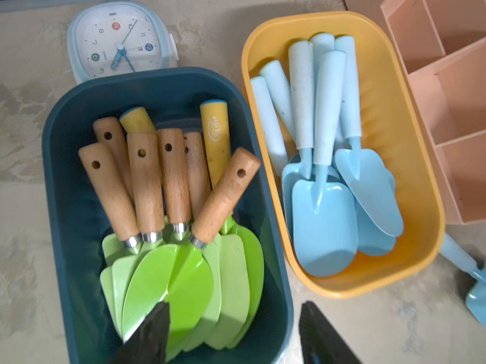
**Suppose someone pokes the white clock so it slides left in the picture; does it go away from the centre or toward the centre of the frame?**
away from the centre

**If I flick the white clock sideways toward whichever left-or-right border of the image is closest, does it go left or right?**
left

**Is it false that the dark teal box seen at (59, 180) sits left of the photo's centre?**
no

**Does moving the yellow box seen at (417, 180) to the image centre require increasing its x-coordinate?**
no

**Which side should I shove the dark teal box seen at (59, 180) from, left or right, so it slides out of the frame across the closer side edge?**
right

